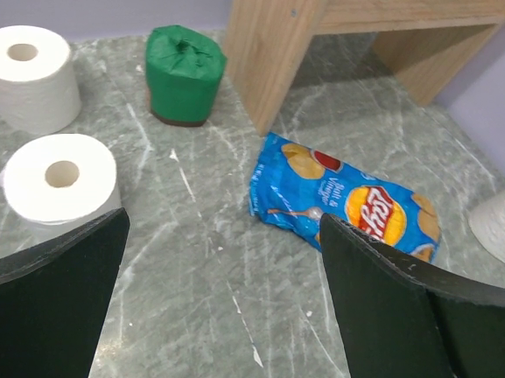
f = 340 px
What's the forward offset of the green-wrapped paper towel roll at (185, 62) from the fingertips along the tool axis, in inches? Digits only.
13.3
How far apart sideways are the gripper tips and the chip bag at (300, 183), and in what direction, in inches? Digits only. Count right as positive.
3.8
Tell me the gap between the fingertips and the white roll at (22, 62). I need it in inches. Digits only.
16.5
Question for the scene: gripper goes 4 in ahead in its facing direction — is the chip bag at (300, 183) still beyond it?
Yes.
